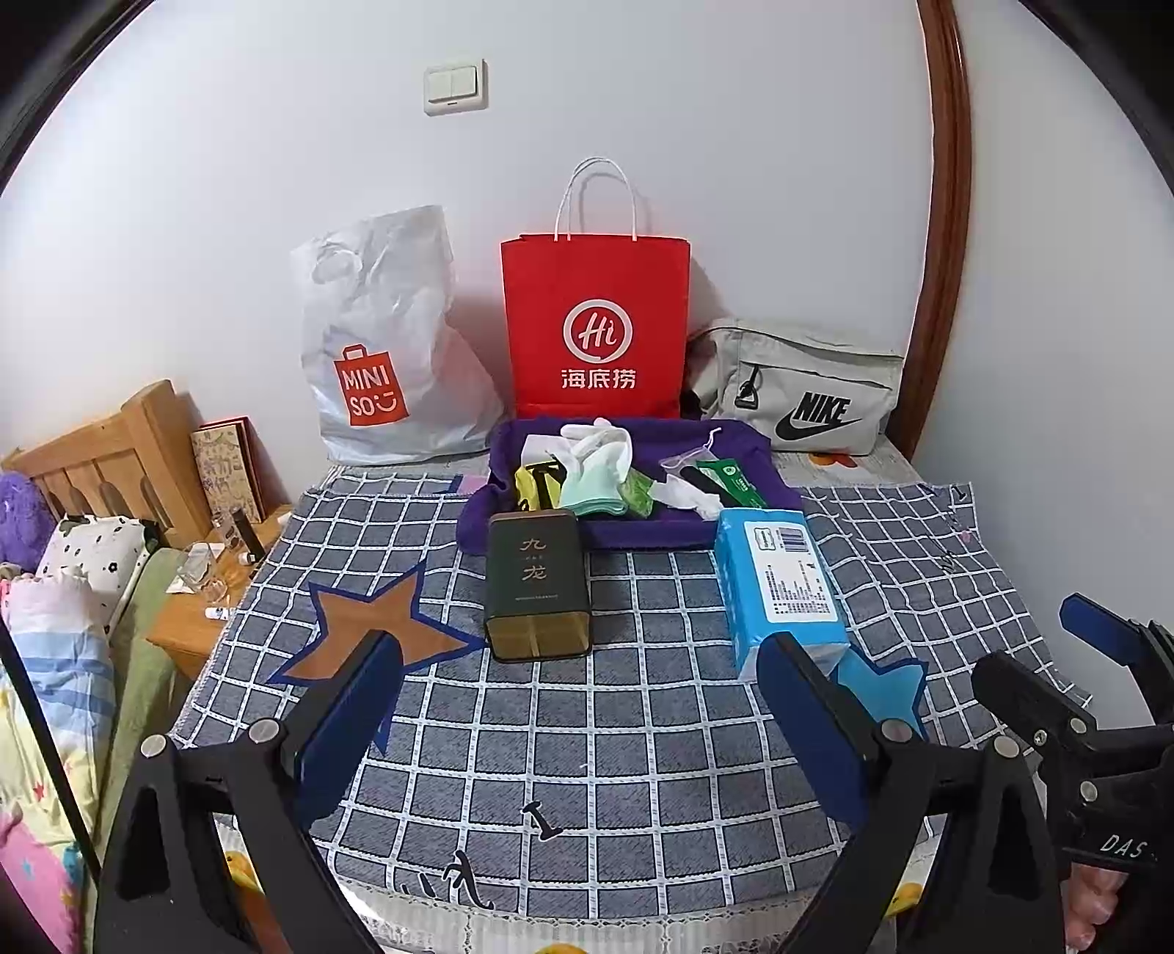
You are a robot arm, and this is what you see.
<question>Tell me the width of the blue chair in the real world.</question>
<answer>There isn't a blue chair in this view.</answer>
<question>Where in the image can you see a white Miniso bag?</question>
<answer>(x=382, y=351)</answer>
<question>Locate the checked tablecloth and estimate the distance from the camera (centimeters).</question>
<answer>(x=624, y=740), 29.8 cm</answer>
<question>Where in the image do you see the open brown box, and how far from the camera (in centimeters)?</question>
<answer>I can't see the open brown box here.</answer>
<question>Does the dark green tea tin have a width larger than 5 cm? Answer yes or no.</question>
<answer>Yes.</answer>
